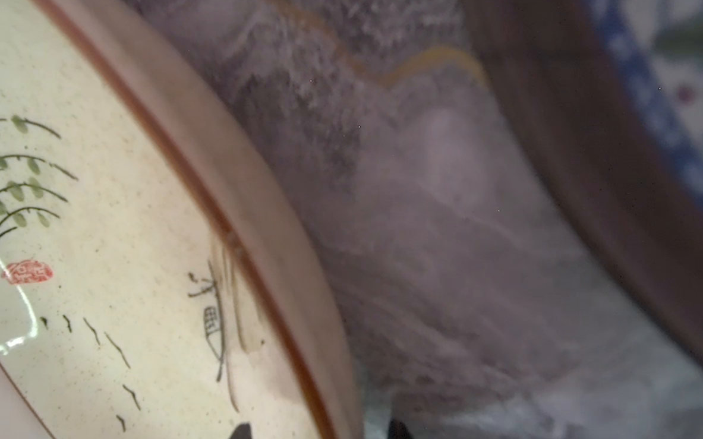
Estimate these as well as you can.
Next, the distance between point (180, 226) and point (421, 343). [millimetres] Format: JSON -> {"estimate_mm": 62}
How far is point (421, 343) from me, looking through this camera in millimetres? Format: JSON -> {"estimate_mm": 84}
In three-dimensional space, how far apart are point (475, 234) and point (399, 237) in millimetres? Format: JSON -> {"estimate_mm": 14}
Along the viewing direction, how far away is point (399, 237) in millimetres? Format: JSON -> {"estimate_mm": 76}
